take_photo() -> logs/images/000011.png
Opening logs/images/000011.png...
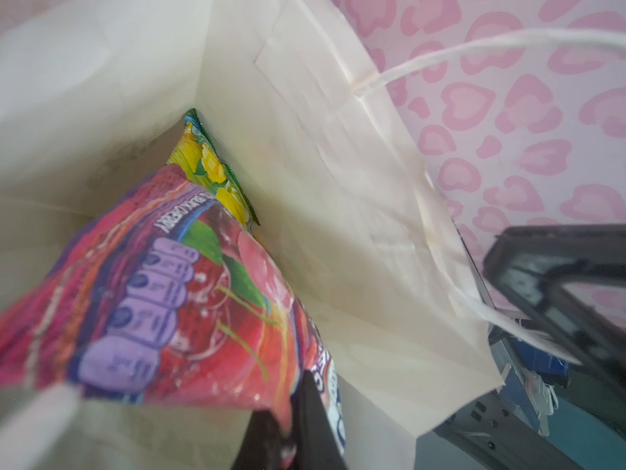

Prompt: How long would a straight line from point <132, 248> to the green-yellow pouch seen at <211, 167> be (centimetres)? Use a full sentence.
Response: The distance from point <132, 248> to the green-yellow pouch seen at <211, 167> is 13 centimeters.

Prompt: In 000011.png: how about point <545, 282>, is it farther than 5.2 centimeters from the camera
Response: Yes.

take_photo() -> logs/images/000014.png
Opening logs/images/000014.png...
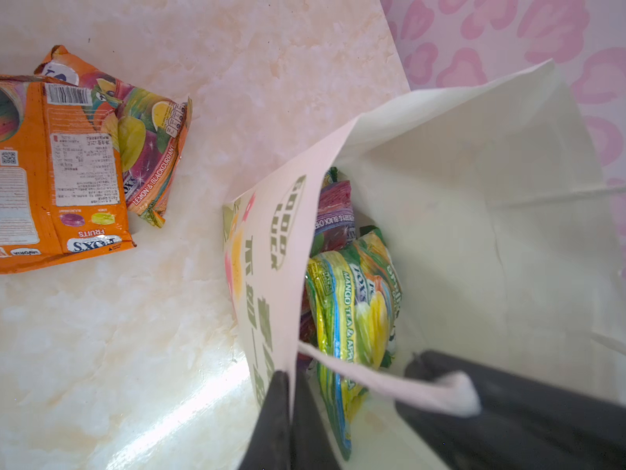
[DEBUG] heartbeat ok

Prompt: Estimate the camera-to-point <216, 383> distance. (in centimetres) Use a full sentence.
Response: Relative to the camera, point <216, 383> sits at a depth of 30 centimeters.

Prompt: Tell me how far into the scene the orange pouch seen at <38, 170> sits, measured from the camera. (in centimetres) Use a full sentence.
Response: Measured from the camera, the orange pouch seen at <38, 170> is 20 centimeters away.

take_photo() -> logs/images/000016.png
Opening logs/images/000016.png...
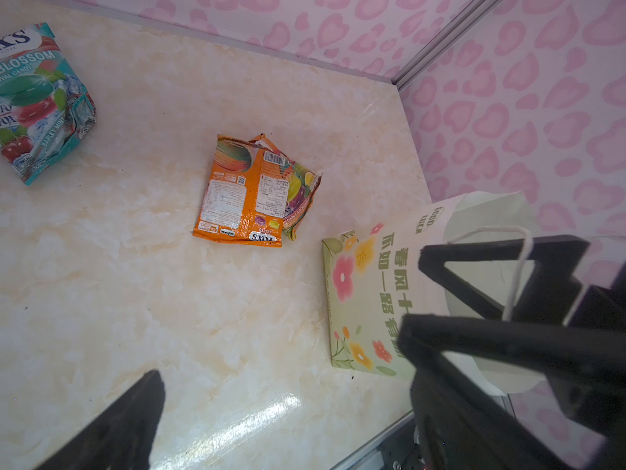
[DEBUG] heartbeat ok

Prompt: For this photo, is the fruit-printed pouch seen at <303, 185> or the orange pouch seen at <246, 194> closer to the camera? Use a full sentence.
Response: For the fruit-printed pouch seen at <303, 185> versus the orange pouch seen at <246, 194>, closer to the camera is the orange pouch.

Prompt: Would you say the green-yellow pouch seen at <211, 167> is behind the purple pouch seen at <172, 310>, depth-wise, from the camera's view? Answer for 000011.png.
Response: Yes.

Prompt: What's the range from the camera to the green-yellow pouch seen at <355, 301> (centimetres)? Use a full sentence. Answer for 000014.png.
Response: The distance from the camera to the green-yellow pouch seen at <355, 301> is 20 centimeters.

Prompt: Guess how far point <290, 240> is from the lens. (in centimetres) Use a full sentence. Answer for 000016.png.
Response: Relative to the camera, point <290, 240> sits at a depth of 46 centimeters.

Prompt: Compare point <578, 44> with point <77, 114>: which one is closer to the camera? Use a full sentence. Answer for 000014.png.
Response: Of point <578, 44> and point <77, 114>, the lower depth value goes to point <77, 114>.

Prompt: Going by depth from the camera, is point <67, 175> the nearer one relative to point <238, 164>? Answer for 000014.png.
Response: Yes.

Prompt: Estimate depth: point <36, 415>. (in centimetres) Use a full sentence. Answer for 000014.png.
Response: Point <36, 415> is at a depth of 22 centimeters.

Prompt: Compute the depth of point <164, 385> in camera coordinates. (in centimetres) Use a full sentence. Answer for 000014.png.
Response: Along the camera's viewing axis, point <164, 385> is 27 centimeters out.

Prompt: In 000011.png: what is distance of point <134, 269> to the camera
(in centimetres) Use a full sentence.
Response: Along the camera's viewing axis, point <134, 269> is 6 centimeters out.

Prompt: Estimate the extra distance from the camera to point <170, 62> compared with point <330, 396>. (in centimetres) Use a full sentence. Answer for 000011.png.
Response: The extra depth of point <170, 62> over point <330, 396> is 3 centimeters.

